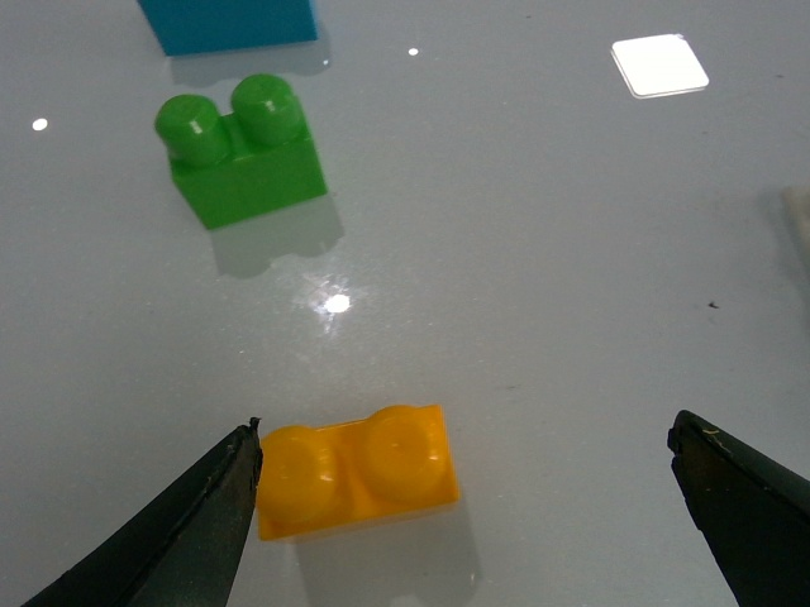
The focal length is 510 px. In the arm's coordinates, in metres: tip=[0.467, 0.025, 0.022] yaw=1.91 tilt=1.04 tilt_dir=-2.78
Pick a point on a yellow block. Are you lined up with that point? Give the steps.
Yellow block: pixel (357, 472)
Going straight down, the gripper lands at: (439, 469)
Gap right in the picture: about -0.023 m
Gap up in the picture: about 0.000 m
Picture right, in the arm's axes = (cos(yaw), sin(yaw)) = (cos(1.91), sin(1.91)) = (-0.333, 0.943)
Picture up, in the arm's axes = (-sin(yaw), cos(yaw)) = (-0.943, -0.333)
Move = gap right * picture right + gap up * picture up = -0.023 * (-0.333, 0.943) + 0.000 * (-0.943, -0.333) = (0.008, -0.022) m
Target = tip + move = (0.467, 0.025) + (0.008, -0.022) = (0.475, 0.003) m
Distance to move = sqrt(0.008^2 + (-0.022)^2) = 0.023 m
Lined up (within 0.02 m)? 0.023 >= 0.02, so no
